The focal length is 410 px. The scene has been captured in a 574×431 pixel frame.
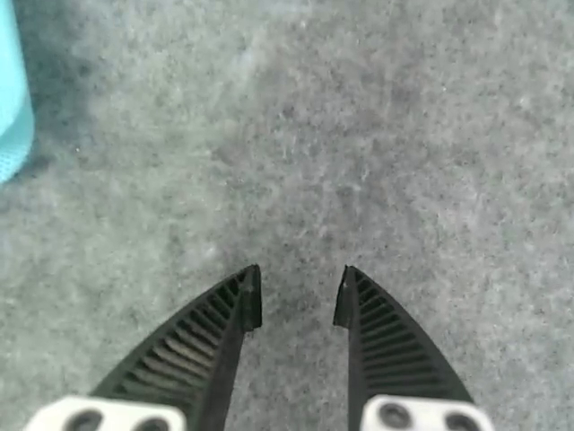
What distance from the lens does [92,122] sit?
0.133m

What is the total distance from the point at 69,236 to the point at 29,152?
0.030 m

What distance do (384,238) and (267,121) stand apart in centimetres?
5.7

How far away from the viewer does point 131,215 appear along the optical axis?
13.2cm

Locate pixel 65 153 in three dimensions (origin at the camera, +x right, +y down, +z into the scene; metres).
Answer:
(-0.070, -0.018, 0.131)

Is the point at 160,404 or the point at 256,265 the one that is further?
the point at 256,265

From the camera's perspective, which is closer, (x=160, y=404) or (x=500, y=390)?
(x=160, y=404)

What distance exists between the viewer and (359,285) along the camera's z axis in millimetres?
120

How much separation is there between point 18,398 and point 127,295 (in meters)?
0.044

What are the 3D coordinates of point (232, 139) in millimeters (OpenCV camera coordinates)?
(-17, -24, 137)

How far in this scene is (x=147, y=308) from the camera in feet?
0.426

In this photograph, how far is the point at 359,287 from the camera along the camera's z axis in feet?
0.391

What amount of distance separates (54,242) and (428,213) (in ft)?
0.407

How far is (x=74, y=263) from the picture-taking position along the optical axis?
0.129 m

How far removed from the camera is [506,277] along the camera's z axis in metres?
0.143

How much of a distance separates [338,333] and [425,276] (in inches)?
1.42

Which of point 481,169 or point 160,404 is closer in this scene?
point 160,404

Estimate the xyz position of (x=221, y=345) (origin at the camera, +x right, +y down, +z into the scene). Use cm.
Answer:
(-1.4, 3.1, 9.5)

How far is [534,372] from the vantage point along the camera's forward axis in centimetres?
14.2

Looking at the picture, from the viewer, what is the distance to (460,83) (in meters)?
0.147
